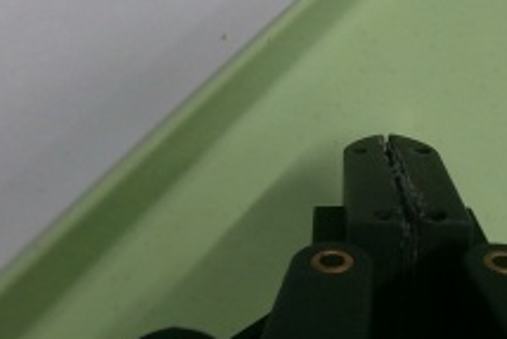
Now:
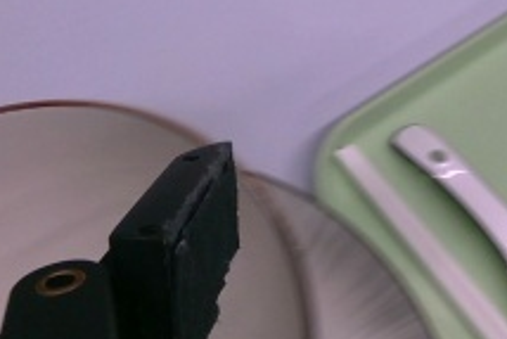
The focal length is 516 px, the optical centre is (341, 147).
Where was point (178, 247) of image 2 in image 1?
on the gripper
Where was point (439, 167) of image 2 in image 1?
out of view
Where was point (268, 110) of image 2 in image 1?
out of view
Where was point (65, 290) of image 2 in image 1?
on the gripper
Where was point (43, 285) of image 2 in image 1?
on the gripper
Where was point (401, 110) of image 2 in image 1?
out of view
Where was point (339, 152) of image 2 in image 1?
out of view
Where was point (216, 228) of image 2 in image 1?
on the gripper
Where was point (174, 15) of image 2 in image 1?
out of view
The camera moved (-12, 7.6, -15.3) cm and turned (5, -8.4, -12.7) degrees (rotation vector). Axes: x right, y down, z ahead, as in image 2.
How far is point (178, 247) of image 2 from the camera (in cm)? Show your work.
Match in image 1: it moves with the camera, so can't triangulate
Depth ≈ 6.9 cm
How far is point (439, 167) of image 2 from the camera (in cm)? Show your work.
Match in image 1: out of view, so can't triangulate
Depth ≈ 21.6 cm
